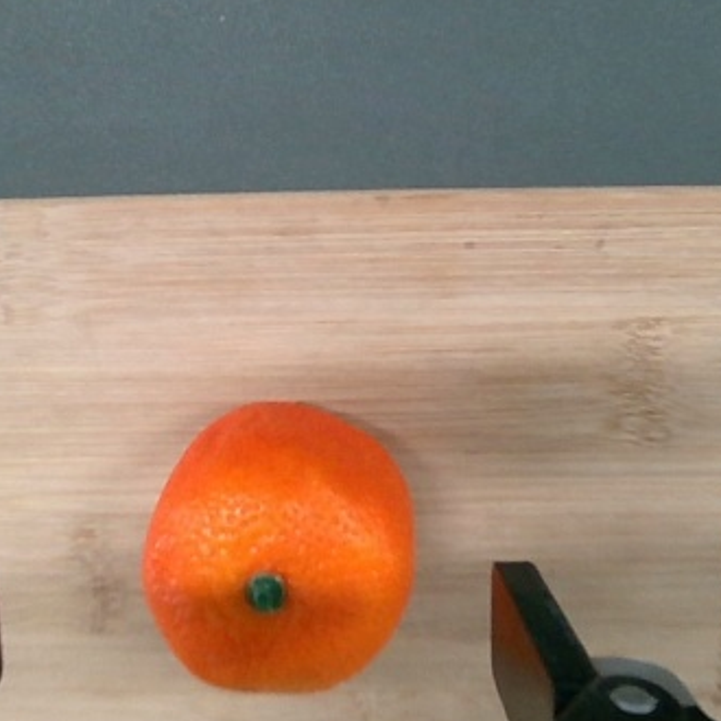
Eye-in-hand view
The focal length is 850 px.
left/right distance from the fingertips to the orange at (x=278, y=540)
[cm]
Estimate: 0.5 centimeters to the right.

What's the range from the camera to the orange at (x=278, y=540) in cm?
Its depth is about 19.0 centimeters.

